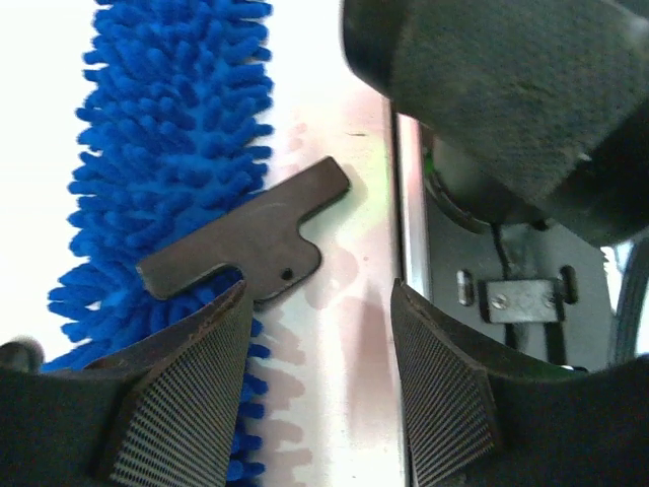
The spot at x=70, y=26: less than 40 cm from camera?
yes

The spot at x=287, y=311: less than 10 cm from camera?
no

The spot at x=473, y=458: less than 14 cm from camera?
yes

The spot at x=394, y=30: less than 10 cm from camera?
yes

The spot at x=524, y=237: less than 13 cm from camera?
no

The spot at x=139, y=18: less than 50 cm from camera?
yes

